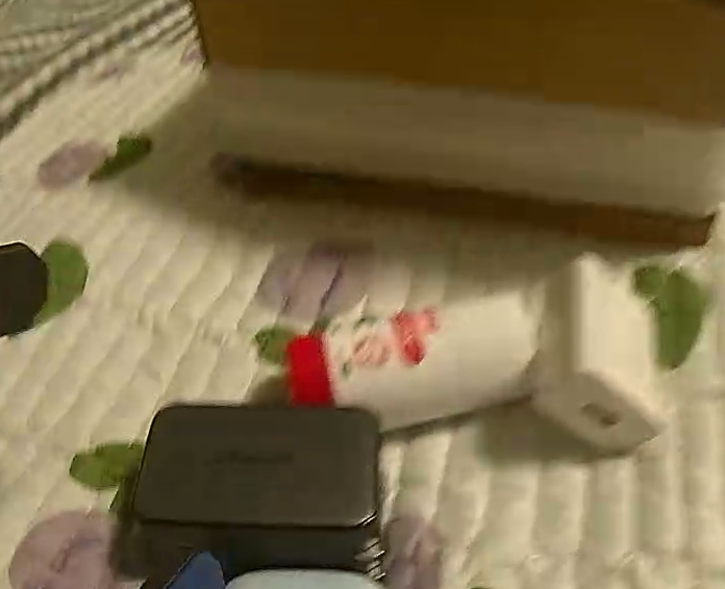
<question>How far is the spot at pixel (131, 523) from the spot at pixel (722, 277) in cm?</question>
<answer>Roughly 22.4cm.</answer>
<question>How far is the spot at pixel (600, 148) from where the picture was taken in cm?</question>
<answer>Roughly 21.6cm.</answer>
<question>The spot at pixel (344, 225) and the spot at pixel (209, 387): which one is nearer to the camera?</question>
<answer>The spot at pixel (209, 387).</answer>
